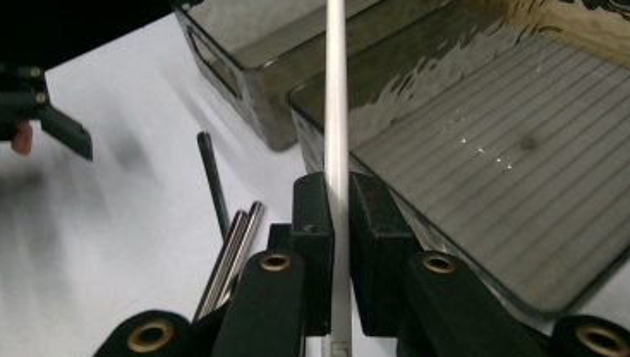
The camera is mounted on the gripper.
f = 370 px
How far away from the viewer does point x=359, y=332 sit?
approx. 0.193 m
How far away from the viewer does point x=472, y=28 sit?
approx. 0.265 m
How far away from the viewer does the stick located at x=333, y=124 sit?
approx. 0.131 m
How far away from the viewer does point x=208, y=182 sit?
approx. 0.270 m
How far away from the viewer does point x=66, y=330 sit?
approx. 0.215 m
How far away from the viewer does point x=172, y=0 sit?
approx. 0.293 m
